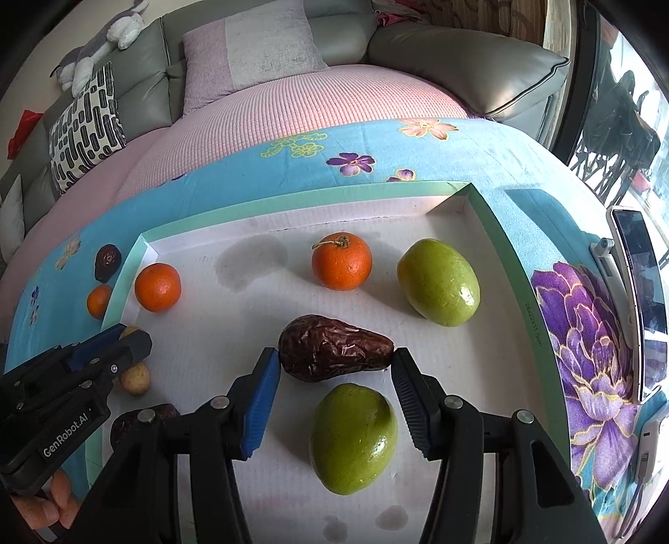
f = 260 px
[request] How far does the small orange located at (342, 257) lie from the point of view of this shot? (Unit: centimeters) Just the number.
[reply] 14.0
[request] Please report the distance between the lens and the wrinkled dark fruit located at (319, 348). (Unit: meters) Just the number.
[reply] 0.114
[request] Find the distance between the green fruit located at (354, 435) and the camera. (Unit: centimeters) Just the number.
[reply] 8.7
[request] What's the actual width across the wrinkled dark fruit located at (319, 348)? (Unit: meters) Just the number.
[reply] 0.029
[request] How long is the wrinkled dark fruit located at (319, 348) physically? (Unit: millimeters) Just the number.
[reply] 53
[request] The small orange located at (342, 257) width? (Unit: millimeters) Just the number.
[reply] 34
